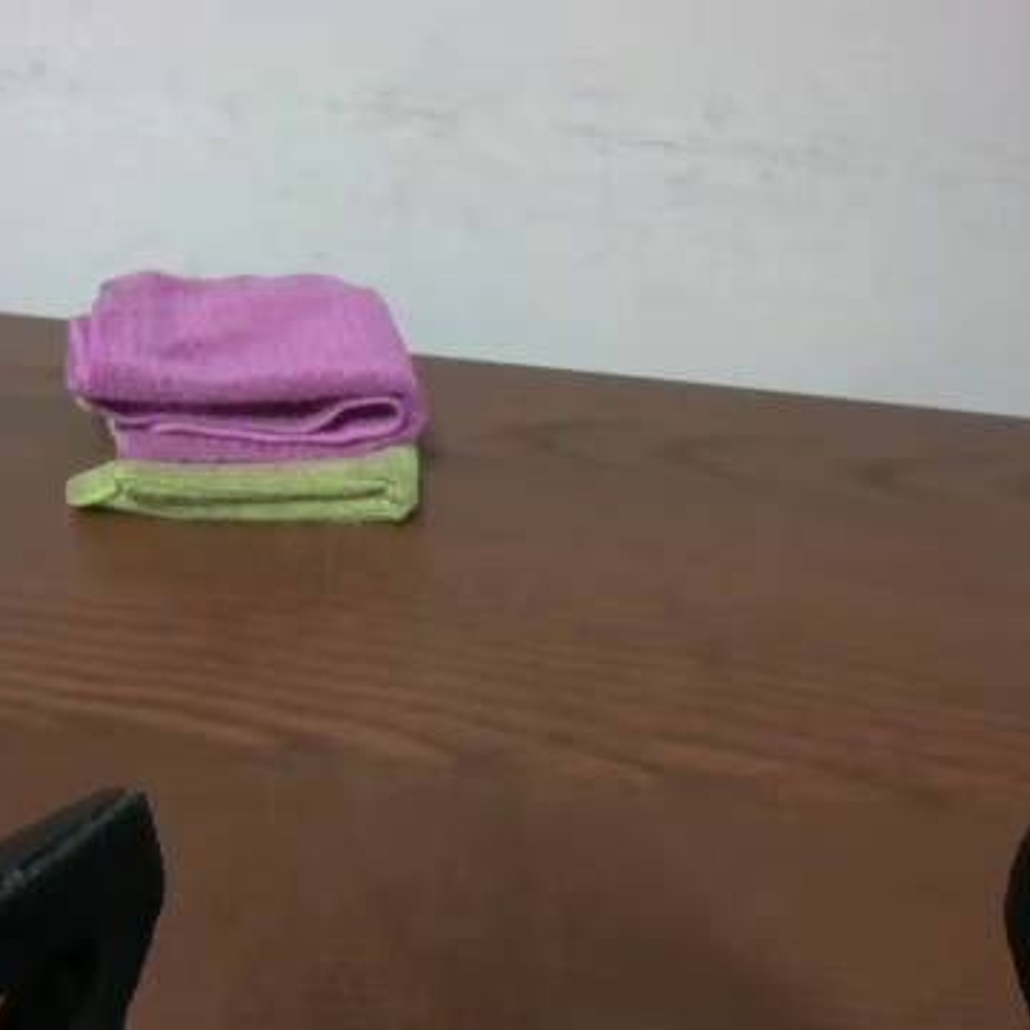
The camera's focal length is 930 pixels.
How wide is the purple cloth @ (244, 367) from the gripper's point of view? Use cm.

15.2 centimeters

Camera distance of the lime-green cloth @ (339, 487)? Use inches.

17.2 inches

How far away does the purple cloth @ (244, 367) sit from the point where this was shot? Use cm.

43.1 centimeters

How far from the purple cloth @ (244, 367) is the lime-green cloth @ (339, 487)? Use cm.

7.0 centimeters

